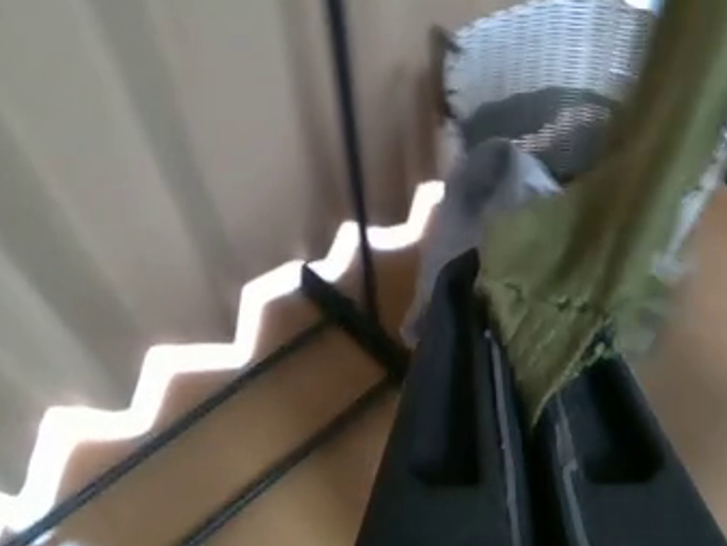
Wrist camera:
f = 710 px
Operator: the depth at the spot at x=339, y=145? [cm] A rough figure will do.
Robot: 111 cm.
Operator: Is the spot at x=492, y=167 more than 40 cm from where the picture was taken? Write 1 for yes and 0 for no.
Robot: 1
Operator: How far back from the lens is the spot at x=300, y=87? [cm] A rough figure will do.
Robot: 100 cm.
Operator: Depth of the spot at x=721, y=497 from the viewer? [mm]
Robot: 951 mm.
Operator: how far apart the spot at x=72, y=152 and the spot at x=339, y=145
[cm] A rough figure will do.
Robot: 40 cm.
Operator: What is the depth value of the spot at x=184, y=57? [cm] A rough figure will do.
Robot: 88 cm.
